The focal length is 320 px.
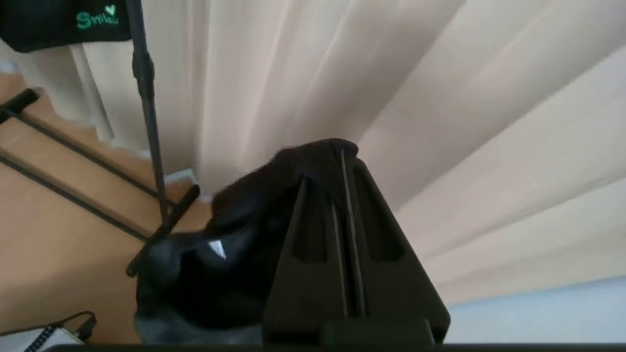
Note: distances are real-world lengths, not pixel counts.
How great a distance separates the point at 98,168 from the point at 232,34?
0.96 m

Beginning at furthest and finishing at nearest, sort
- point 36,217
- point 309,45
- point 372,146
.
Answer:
1. point 36,217
2. point 372,146
3. point 309,45

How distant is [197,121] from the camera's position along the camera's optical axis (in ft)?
3.43

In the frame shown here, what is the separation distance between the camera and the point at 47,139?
124.5cm

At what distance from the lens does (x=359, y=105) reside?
2.171 ft

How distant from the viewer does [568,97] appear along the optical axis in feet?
1.47

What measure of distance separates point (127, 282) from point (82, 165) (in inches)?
19.93

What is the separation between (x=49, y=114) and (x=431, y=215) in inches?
59.34

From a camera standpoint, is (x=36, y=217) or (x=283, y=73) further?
(x=36, y=217)

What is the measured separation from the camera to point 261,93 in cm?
82.6

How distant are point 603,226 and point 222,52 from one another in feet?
2.67

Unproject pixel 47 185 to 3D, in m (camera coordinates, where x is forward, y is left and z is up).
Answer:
(1.164, 0.980, -0.031)

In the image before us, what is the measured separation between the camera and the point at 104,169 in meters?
1.26

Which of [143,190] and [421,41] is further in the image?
[143,190]

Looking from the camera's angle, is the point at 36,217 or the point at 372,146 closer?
the point at 372,146

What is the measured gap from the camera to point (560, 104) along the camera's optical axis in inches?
18.14

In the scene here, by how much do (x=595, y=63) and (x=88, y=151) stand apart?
1.53 meters

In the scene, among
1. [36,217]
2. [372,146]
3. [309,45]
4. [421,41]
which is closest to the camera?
[421,41]

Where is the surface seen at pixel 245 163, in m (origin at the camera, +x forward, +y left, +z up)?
(1.145, 0.240, 0.047)

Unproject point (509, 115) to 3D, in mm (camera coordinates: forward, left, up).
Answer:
(517, -323, 100)

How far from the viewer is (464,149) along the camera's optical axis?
60.9cm

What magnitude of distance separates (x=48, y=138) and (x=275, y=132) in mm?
1018

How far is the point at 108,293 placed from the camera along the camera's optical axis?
3.501 feet
